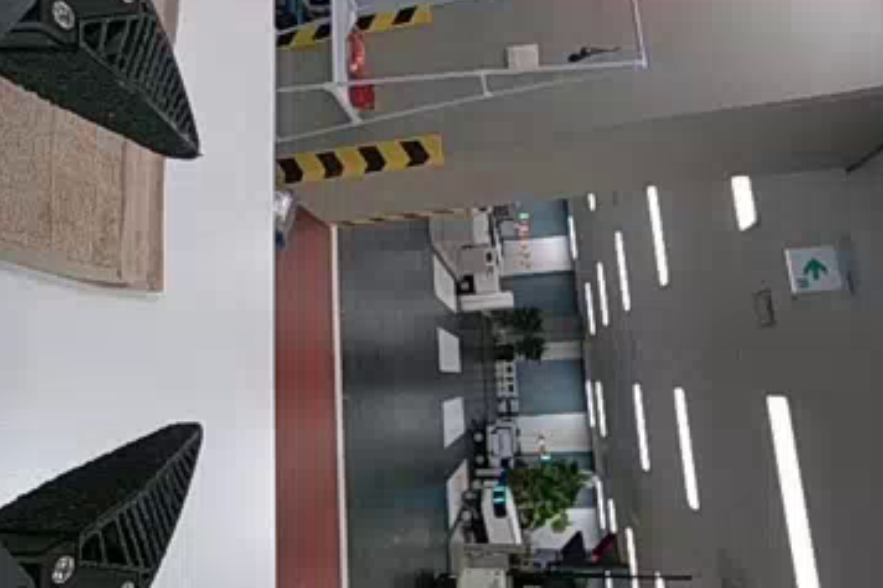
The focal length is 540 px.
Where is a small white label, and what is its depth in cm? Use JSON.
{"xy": [814, 271], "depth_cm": 267.2}
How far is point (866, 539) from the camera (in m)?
2.73
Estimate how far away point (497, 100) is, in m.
2.19
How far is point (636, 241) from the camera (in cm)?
754.0
